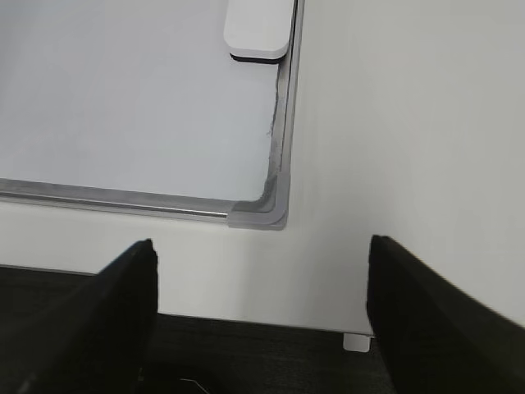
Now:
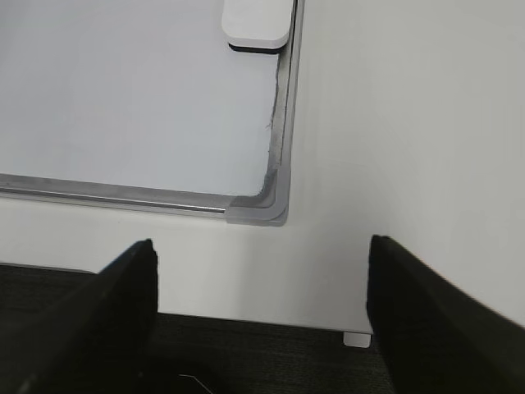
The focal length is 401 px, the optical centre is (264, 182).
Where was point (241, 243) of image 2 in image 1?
[242, 246]
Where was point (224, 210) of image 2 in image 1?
[226, 215]
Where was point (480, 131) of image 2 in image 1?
[473, 139]
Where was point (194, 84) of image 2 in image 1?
[196, 92]
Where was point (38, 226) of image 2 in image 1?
[46, 231]
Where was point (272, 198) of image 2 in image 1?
[272, 203]
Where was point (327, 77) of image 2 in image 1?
[326, 86]
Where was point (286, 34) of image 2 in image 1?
[286, 45]
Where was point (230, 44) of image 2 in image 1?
[231, 55]
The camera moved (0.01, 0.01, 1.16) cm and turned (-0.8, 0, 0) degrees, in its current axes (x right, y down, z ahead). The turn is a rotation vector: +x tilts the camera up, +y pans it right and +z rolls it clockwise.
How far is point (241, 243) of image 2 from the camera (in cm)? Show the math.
Match in image 1: (242, 246)
Lens distortion: small
Without the rotation = (242, 246) rotated by (0.8, 0, 0) degrees = (242, 240)
Parallax in y = 240 - 243 = -3 px, too small to triangulate
Depth: about 32.0 cm
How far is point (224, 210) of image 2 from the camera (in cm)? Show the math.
Match in image 1: (226, 215)
Lens distortion: small
Without the rotation = (226, 215) rotated by (0.8, 0, 0) degrees = (226, 209)
Parallax in x = 226 - 224 = 2 px, too small to triangulate
Depth: about 31.9 cm
